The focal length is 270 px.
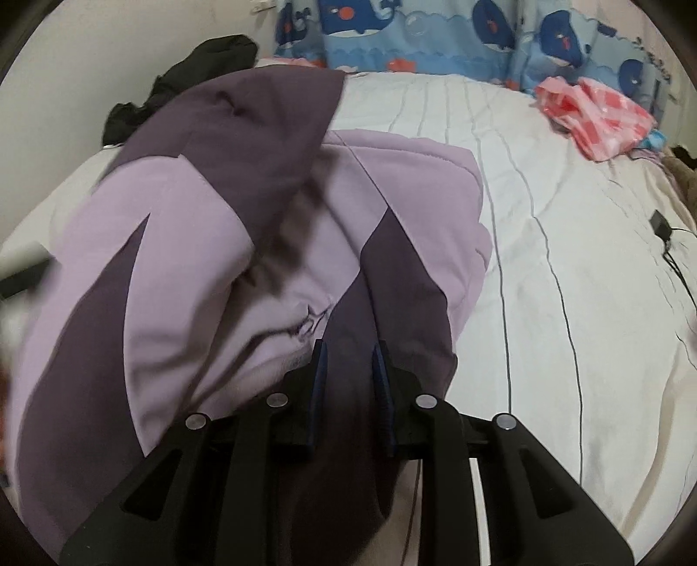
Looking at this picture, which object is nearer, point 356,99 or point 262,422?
point 262,422

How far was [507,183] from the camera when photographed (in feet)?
0.95

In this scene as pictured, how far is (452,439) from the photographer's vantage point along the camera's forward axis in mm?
59

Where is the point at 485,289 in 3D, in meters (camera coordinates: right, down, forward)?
(0.114, 0.005, 0.200)

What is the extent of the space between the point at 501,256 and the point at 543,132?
45.6 cm

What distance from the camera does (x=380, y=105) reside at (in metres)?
0.53

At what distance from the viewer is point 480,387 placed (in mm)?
150

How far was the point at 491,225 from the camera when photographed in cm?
24.6

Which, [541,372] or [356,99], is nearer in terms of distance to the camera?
[541,372]

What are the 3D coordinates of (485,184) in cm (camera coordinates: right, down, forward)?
(17.6, -12.7, 29.5)

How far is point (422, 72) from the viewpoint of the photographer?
664 mm

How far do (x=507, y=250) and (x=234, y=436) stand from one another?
0.834ft

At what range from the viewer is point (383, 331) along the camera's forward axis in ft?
0.41

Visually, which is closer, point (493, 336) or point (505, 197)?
point (493, 336)

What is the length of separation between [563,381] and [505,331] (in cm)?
6.3

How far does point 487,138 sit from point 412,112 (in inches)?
7.76

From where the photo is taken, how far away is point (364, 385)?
106 mm

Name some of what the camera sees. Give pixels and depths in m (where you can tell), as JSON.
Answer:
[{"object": "pink checked cloth", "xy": [597, 117]}, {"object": "black garment", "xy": [191, 73]}, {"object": "white striped bedsheet", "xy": [566, 243], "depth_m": 0.212}]
